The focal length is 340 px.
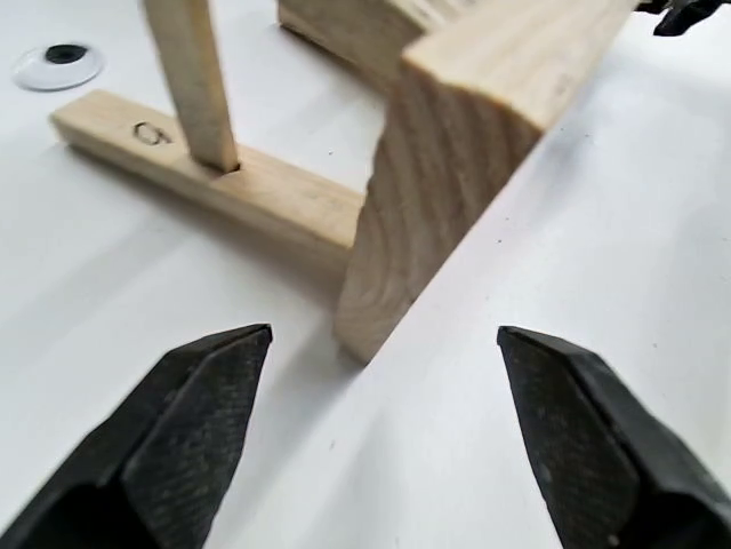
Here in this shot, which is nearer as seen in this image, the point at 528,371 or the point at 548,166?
the point at 528,371

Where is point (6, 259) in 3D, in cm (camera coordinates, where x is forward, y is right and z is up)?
(18.6, -20.1, 2.2)

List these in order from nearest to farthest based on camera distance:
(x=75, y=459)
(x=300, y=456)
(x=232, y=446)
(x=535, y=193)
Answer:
(x=75, y=459) < (x=232, y=446) < (x=300, y=456) < (x=535, y=193)

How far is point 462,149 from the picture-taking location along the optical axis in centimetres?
6.6

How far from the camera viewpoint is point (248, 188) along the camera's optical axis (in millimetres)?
192

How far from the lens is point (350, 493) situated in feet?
0.491

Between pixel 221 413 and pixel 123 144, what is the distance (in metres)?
0.204

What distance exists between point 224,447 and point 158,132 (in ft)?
0.693

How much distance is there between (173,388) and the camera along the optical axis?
0.060 meters

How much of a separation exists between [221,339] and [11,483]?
0.154 meters

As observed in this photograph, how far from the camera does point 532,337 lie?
0.082 metres

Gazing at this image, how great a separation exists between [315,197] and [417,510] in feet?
0.532

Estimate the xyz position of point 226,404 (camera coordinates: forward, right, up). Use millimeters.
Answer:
(74, -32, -22)

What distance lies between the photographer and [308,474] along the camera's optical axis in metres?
0.152

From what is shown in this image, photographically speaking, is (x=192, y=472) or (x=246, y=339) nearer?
(x=192, y=472)

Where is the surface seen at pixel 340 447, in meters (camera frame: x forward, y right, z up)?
(0.158, -0.016, -0.068)

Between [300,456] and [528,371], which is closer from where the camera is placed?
[528,371]

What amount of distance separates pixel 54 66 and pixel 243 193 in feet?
0.726

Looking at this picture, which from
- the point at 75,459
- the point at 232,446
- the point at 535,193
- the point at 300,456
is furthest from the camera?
the point at 535,193

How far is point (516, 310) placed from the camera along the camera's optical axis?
0.201 metres

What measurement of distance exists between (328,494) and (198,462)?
102 millimetres

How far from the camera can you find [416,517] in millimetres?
147

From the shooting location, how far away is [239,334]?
0.083 metres
